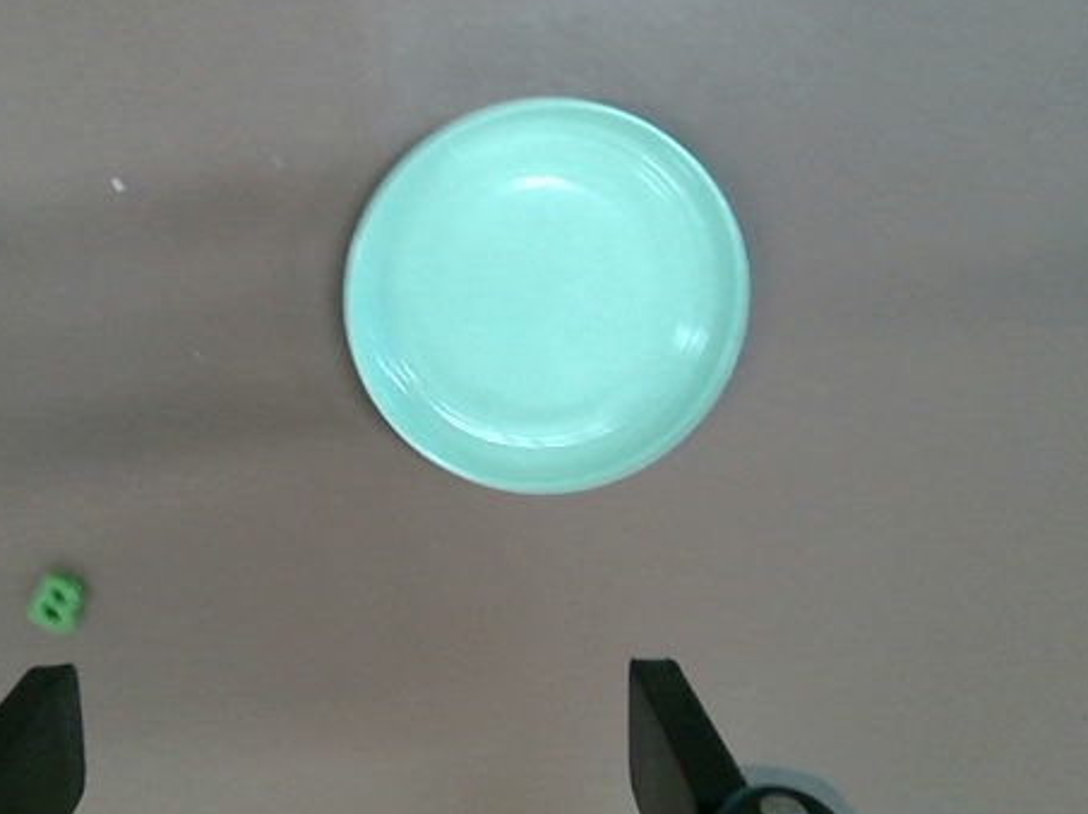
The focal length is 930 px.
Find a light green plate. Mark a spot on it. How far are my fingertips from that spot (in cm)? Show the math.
Where the fingertips would meet: at (355, 678), depth ≈ 16.4 cm
Light green plate: at (546, 262), depth ≈ 47.4 cm
Forward = object depth − fingertip depth = 47.4 − 16.4 = 31.0 cm
Right of the fingertips ≈ 7.7 cm
Down from the fingertips ≈ -9.9 cm
Total distance = √(forward² + right² + down²) = √(31.0² + 7.7² + (-9.9)²) = 33.4 cm
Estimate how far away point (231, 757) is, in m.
0.55
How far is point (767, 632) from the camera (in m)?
0.53
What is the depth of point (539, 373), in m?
0.49
